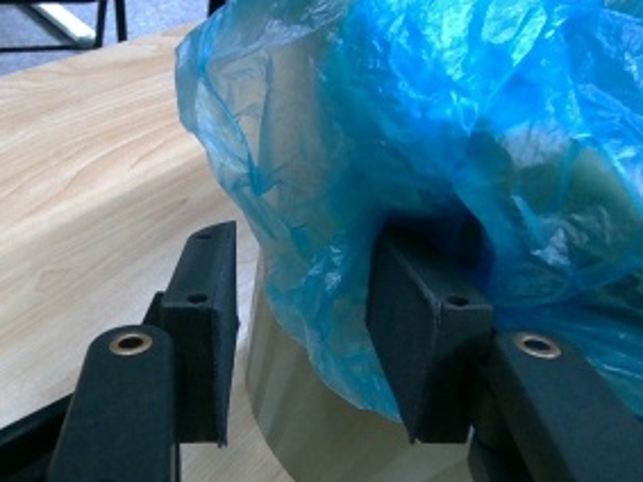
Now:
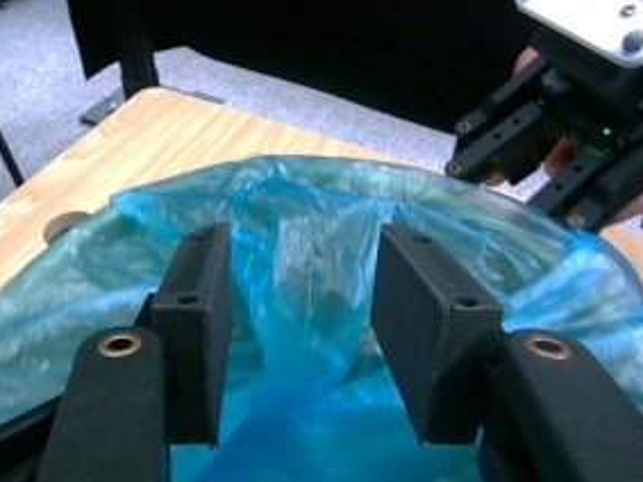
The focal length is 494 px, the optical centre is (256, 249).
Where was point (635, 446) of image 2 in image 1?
on the gripper
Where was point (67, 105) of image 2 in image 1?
hidden
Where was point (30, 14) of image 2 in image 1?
out of view
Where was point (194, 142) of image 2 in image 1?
hidden
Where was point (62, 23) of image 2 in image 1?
out of view
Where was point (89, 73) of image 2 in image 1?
[211, 15]
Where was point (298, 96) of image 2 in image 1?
hidden
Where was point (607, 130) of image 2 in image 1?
out of view
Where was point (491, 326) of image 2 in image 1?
on the gripper
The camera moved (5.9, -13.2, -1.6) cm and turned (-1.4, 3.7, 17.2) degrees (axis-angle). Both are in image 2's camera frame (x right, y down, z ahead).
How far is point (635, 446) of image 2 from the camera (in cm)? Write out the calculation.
Same point in image 1: it moves with the camera, so can't triangulate
Depth by eye ≈ 5.2 cm
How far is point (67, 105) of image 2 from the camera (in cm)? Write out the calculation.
Same point in image 1: hidden, so can't triangulate
Depth by eye ≈ 166.0 cm
